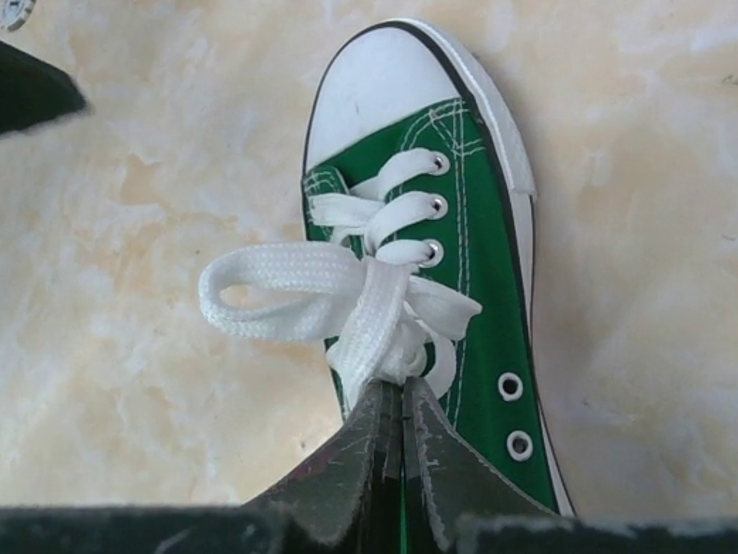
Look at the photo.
(1) how much further back is pixel 111,430 compared to pixel 431,400
Give it in m. Number only.
Solution: 0.20
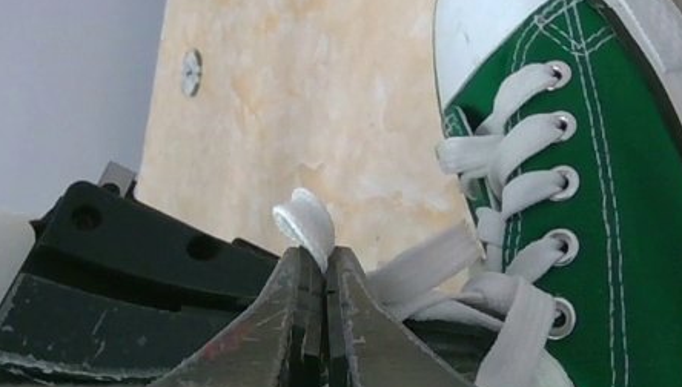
(2) how much further back is pixel 99,266 compared to pixel 533,384
Give it in m. Number only.
Solution: 0.03
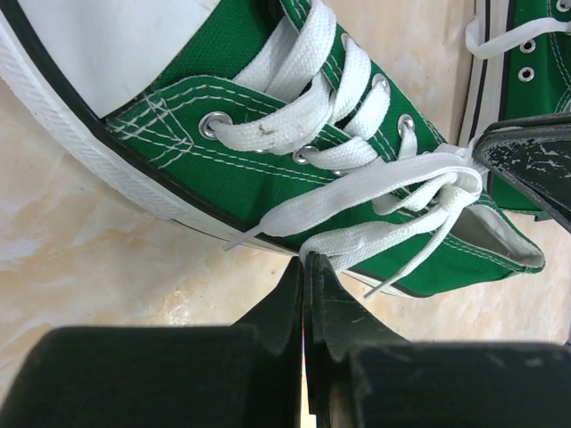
(3) how much further back is pixel 193,185 compared to pixel 37,83
Give it in m. Number only.
Solution: 0.03
